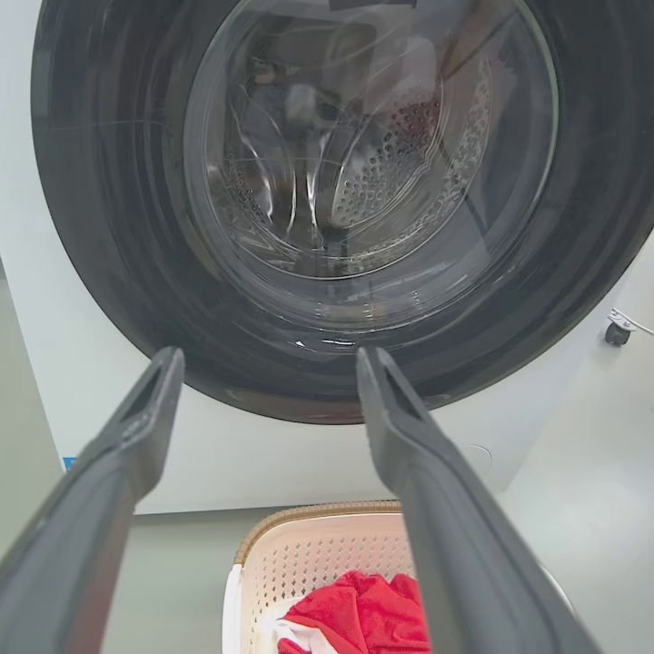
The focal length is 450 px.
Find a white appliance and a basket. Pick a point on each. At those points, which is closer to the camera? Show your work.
White appliance: pixel (305, 178), depth ≈ 40.2 cm
Basket: pixel (317, 541), depth ≈ 48.5 cm
Comparison: 40.2 < 48.5
Closer to the camera: white appliance
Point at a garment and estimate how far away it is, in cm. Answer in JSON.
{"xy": [358, 616], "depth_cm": 47.9}
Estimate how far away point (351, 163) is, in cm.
39.8
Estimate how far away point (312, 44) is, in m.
0.319
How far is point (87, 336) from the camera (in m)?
0.431
